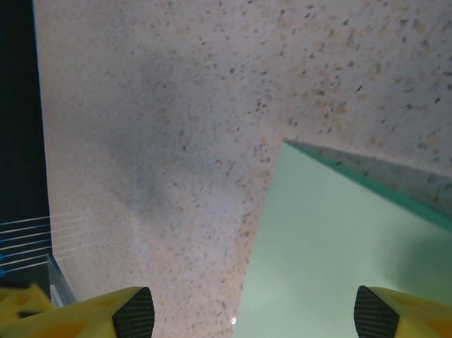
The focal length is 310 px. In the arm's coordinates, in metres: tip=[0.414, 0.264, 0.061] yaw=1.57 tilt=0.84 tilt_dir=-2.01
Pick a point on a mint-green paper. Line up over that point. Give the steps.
Mint-green paper: at (332, 236)
Spot straight below the gripper: (342, 257)
Offset right in the picture ≈ -0.005 m
Offset up in the picture ≈ 0.008 m
Picture right, in the arm's axes = (cos(yaw), sin(yaw)) = (cos(1.57), sin(1.57)) = (0.001, 1.000)
Picture up, in the arm's axes = (-sin(yaw), cos(yaw)) = (-1.000, 0.001)
Move = offset right × picture right + offset up × picture up = -0.005 × (0.001, 1.000) + 0.008 × (-1.000, 0.001) = (-0.008, -0.005) m
Target = tip + move = (0.414, 0.264) + (-0.008, -0.005) = (0.406, 0.259) m
Length of the move = √((-0.008)² + (-0.005)²) = 0.009 m
Lined up to begin with (within 0.02 m)? 0.009 < 0.02, so yes
